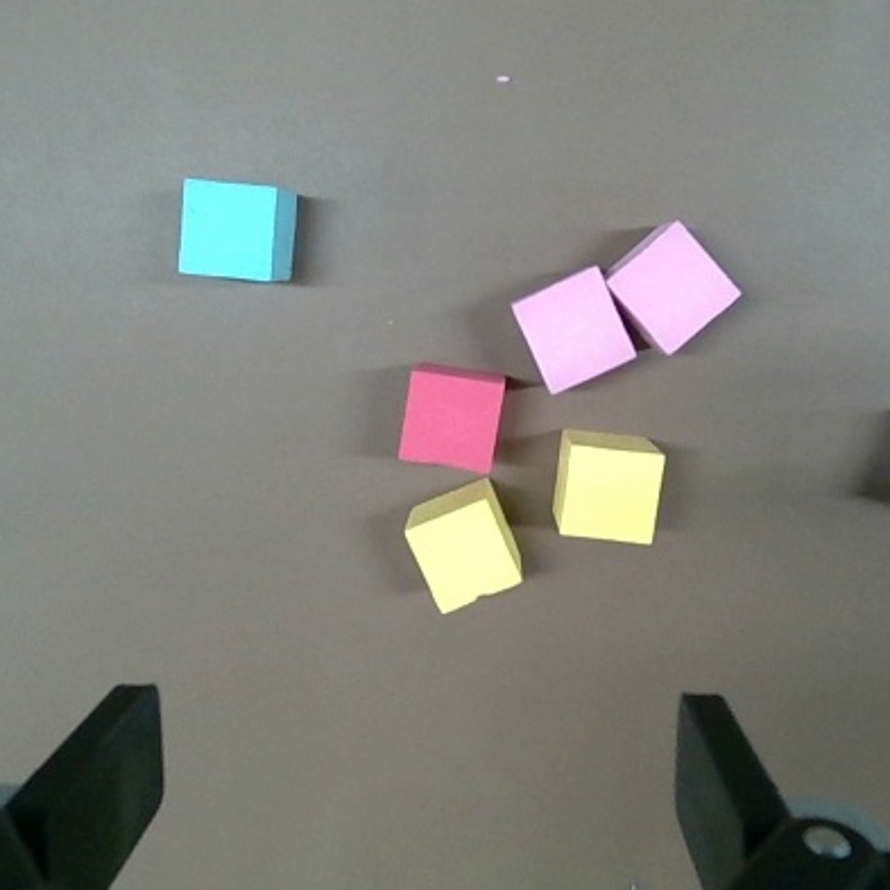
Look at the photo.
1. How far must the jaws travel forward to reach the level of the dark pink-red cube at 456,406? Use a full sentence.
Along where the gripper points, the separation between its tips and the dark pink-red cube at 456,406 is 406 mm.
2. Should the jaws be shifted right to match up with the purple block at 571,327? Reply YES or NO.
YES
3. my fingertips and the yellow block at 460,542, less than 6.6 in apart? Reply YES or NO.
NO
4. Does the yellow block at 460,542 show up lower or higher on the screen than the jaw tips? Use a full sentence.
The yellow block at 460,542 is higher in the shot.
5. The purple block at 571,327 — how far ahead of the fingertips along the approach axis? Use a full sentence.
The forward offset of the purple block at 571,327 from the gripper's fingertips along the gripper's axis is 400 mm.
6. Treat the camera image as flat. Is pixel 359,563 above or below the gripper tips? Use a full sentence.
In the camera image, pixel 359,563 is above the gripper tips.
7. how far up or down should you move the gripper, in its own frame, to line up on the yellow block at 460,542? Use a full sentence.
In the gripper's own frame, the vertical correction needed to align with the yellow block at 460,542 is 64 mm down.
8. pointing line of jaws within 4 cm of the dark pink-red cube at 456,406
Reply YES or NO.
YES
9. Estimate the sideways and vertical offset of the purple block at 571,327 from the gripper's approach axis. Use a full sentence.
The alignment correction needed for the purple block at 571,327 in the gripper's own frame is 70 mm right and 77 mm up.
